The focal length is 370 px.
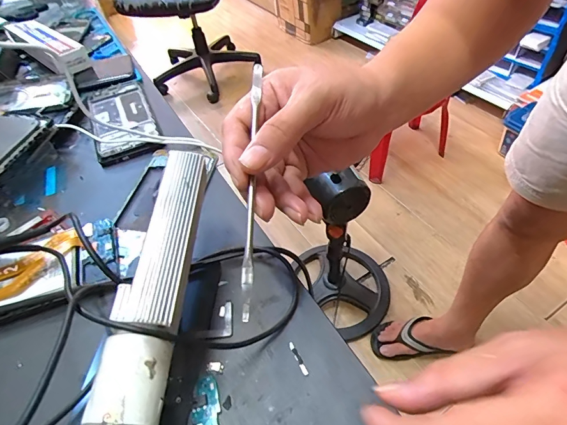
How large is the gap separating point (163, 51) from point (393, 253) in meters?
2.014

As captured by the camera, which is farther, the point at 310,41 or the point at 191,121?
the point at 310,41

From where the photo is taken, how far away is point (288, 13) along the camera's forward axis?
222.3cm

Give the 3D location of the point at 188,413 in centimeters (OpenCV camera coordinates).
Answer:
(-5.8, 12.3, 22.5)

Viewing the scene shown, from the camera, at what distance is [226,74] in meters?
2.005

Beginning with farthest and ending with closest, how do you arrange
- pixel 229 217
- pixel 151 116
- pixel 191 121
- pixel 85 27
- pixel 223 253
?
pixel 191 121 > pixel 85 27 > pixel 151 116 > pixel 229 217 > pixel 223 253

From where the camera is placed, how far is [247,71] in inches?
81.08

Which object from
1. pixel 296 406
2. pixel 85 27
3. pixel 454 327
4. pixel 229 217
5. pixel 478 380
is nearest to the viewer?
pixel 478 380

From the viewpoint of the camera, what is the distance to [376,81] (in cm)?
26.9

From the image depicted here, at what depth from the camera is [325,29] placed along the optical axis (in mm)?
2167

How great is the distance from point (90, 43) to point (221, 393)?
61.5cm

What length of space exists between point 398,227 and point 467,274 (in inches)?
16.93

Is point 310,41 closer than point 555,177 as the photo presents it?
No

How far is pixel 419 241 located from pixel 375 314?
1.040ft

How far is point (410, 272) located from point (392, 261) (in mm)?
66

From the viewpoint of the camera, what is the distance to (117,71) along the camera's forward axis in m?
0.517

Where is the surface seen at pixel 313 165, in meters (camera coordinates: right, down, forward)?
(0.024, -0.037, 0.290)

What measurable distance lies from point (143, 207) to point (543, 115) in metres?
0.572

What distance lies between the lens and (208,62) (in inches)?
78.48

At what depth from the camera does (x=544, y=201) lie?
1.885ft

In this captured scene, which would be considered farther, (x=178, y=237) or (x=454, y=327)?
(x=454, y=327)

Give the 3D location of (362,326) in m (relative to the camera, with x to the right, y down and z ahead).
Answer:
(0.221, 0.319, 1.025)

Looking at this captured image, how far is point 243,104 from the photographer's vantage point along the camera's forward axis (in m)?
0.248
